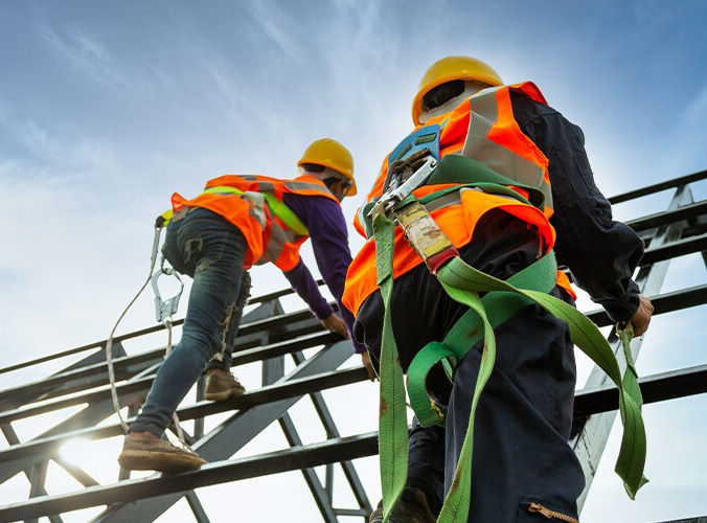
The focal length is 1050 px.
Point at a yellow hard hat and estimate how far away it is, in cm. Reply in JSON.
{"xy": [451, 74], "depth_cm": 284.8}
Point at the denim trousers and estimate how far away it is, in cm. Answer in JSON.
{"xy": [205, 308], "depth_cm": 349.8}
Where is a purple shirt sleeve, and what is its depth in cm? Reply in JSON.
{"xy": [327, 246], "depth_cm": 400.2}
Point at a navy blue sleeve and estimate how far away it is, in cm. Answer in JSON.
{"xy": [583, 213], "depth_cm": 248.9}
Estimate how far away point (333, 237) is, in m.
4.011
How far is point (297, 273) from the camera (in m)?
4.355
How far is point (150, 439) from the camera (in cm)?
317.9
